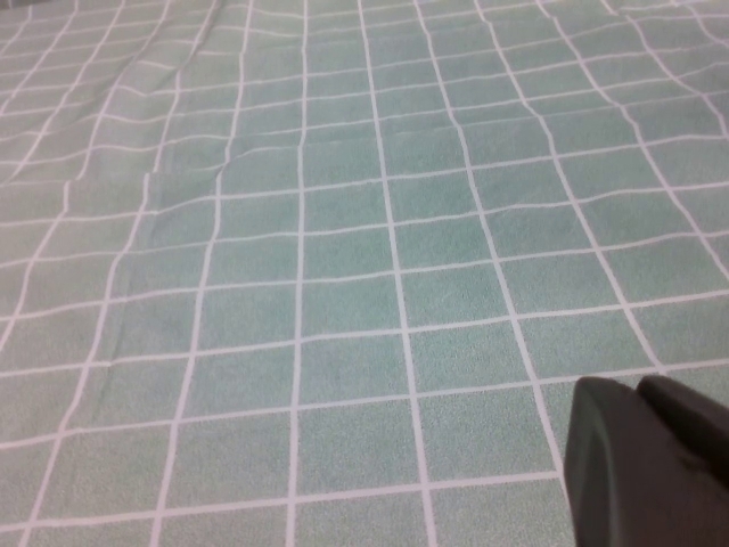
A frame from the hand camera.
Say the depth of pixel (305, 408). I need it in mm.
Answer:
280
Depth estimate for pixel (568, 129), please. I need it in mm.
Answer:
411
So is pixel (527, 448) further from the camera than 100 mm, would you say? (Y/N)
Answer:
Y
